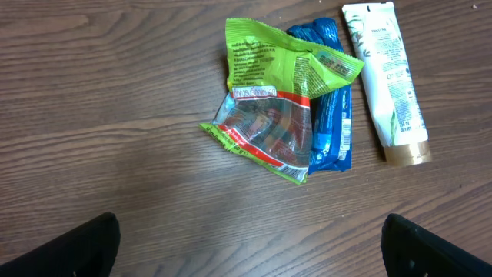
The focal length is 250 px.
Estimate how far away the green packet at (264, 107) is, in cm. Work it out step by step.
Real size ≈ 12.8 cm
Opposite edges: (243, 154), (297, 39)
Size in the image = √((297 − 243)² + (154 − 39)²) = 127 px
Depth = focal length × real size / size in the image = 250 × 12.8 / 127 = 25.2 cm
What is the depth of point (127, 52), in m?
0.28
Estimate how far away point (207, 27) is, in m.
0.29
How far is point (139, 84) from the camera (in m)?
0.28
